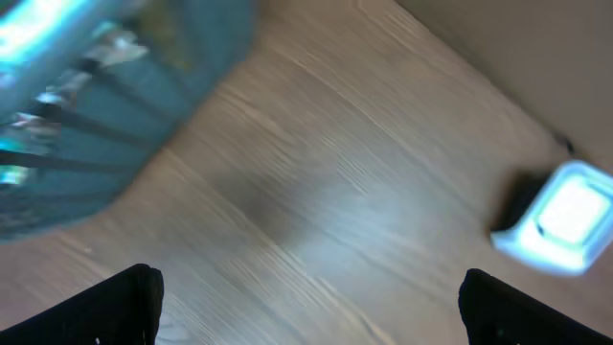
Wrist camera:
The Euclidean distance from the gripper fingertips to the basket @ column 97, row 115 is 39.7 cm.
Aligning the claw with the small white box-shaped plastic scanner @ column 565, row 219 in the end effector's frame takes 30.9 cm right and 14.0 cm down.
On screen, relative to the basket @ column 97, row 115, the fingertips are lower.
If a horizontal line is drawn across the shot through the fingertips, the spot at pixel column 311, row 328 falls below it.
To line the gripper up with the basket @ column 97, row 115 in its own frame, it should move 25.8 cm left and 3.1 cm down.
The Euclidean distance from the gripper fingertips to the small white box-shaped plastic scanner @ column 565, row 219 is 41.3 cm.
